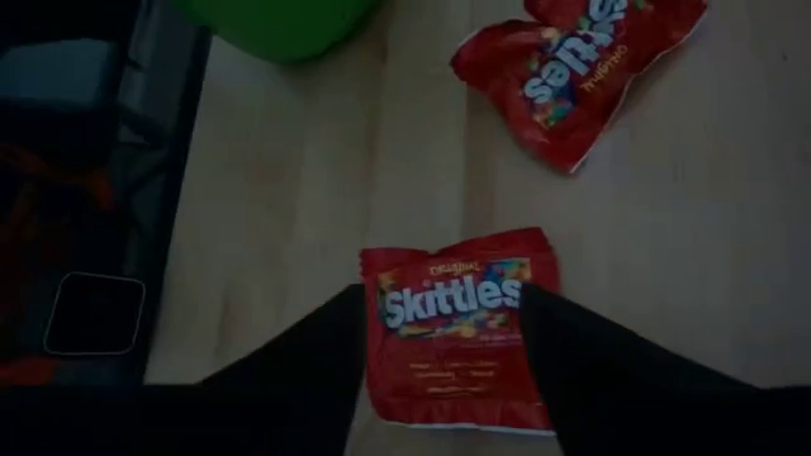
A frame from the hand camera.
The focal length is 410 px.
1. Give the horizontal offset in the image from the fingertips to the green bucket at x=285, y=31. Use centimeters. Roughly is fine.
left 7cm
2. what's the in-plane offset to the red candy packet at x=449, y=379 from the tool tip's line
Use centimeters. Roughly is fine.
right 0cm / down 5cm
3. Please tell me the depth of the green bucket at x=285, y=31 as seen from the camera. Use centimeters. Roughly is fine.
approximately 20cm
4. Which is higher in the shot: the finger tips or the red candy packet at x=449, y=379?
the finger tips
